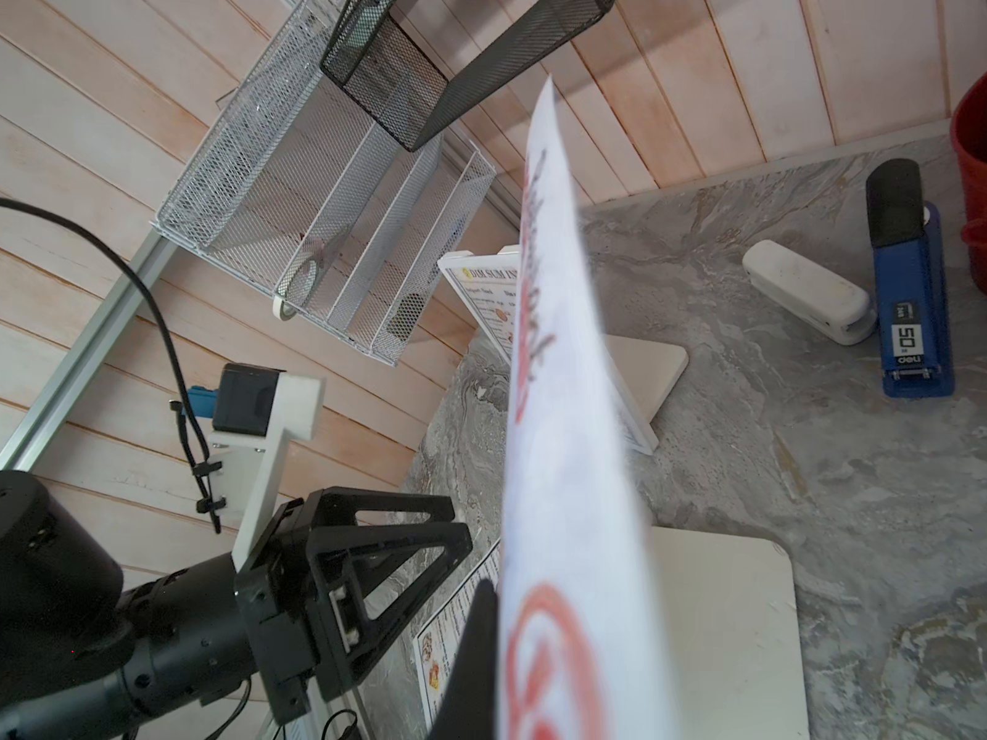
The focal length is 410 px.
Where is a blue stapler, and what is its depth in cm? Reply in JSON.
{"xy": [902, 219], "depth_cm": 27.4}
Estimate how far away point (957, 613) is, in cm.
22.3
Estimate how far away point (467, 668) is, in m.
0.067
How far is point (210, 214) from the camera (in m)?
0.483
